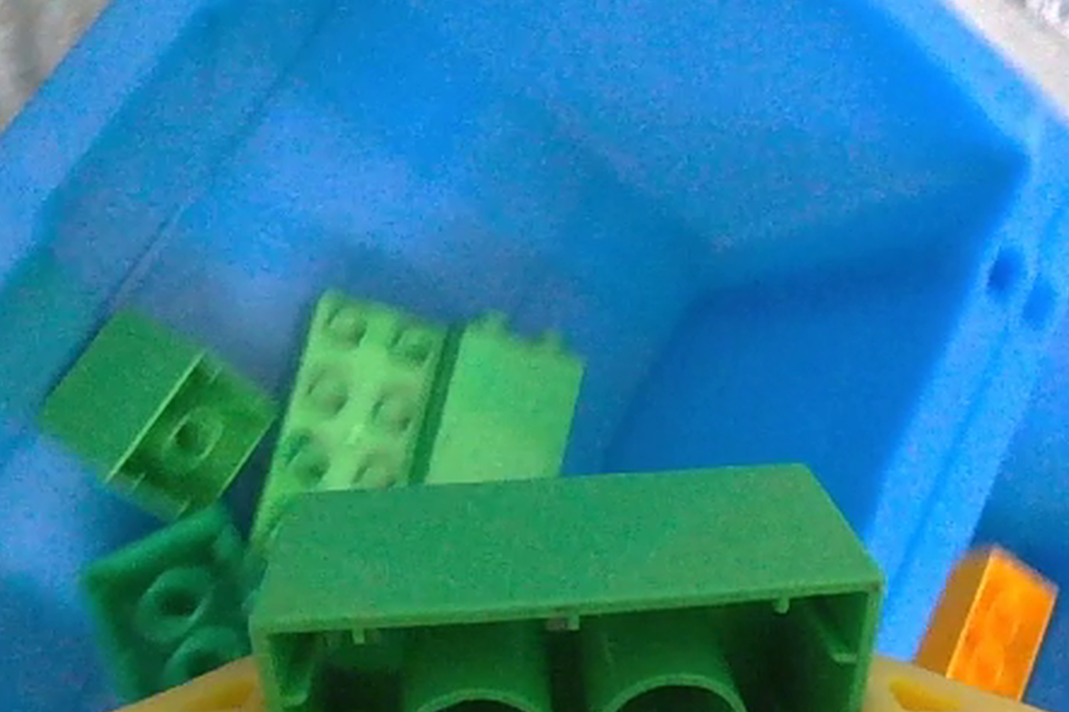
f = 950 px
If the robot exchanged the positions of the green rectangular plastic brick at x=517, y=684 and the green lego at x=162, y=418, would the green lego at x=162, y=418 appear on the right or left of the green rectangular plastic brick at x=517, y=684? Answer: right
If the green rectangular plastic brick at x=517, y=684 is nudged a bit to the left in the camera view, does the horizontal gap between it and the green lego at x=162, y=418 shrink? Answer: yes
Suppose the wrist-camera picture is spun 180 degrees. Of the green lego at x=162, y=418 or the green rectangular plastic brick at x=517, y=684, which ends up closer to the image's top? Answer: the green rectangular plastic brick
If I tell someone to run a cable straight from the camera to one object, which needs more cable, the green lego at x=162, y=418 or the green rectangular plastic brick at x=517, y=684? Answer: the green lego
